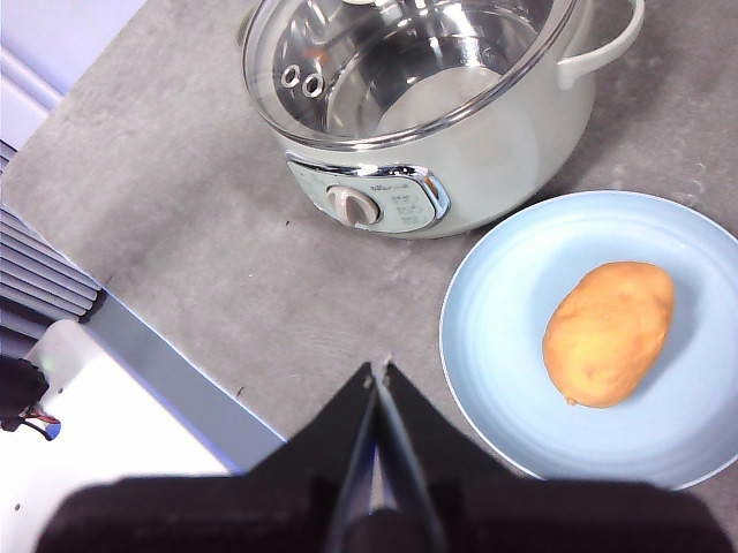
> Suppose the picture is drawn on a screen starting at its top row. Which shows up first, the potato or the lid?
the lid
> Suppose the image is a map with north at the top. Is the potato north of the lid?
no
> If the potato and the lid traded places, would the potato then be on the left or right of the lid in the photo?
left
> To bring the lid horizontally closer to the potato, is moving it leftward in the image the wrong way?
yes
